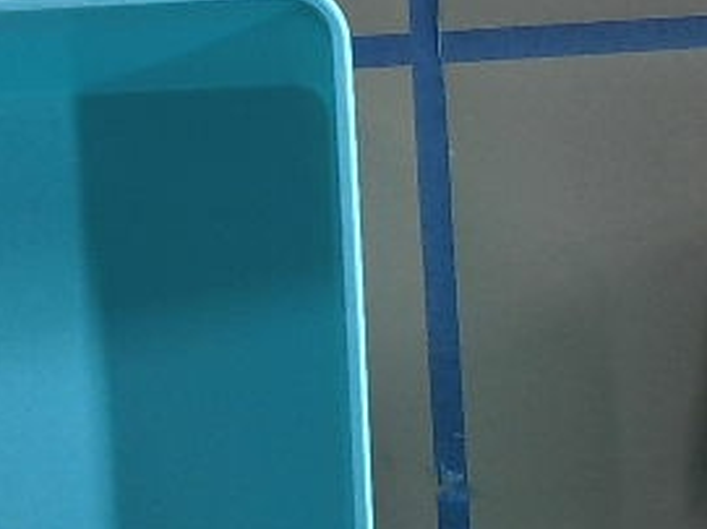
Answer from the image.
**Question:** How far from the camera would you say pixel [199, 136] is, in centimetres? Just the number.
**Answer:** 37.6

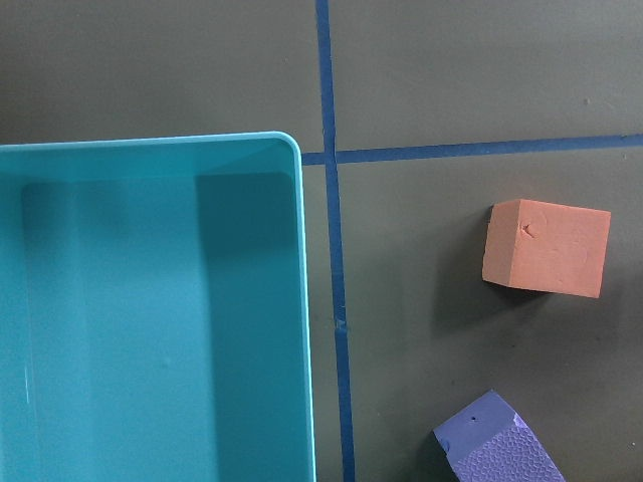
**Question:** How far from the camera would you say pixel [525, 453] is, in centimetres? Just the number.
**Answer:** 32.3

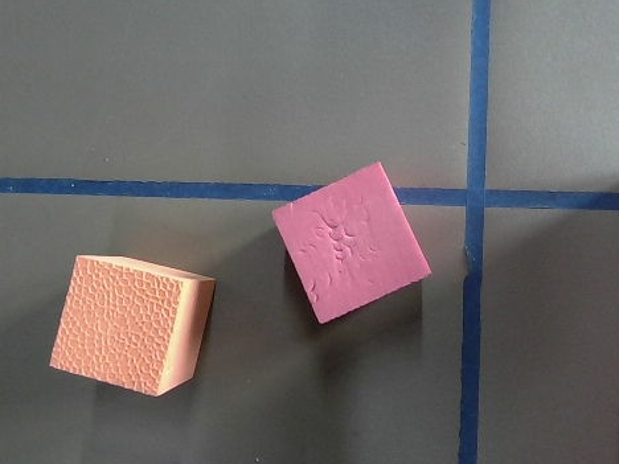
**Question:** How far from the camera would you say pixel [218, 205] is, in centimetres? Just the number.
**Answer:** 36.7

